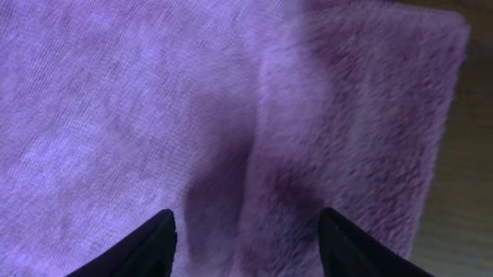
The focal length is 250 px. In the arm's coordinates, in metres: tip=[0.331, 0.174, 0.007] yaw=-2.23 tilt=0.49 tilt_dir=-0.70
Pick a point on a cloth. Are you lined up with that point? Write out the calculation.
Cloth: at (239, 112)
Spot straight below the gripper: (243, 218)
Error right in the image ≈ -0.002 m
Error up in the image ≈ 0.047 m
Image right, in the arm's axes = (cos(yaw), sin(yaw)) = (cos(-2.23), sin(-2.23)) = (-0.612, -0.790)
Image up, in the arm's axes = (-sin(yaw), cos(yaw)) = (0.790, -0.612)
Move = error right × image right + error up × image up = -0.002 × (-0.612, -0.790) + 0.047 × (0.790, -0.612) = (0.038, -0.027) m
Target = tip + move = (0.331, 0.174) + (0.038, -0.027) = (0.369, 0.147) m
Distance to move = √(0.038² + (-0.027)²) = 0.047 m
Lined up (within 0.02 m)? 0.047 ≥ 0.02, so no
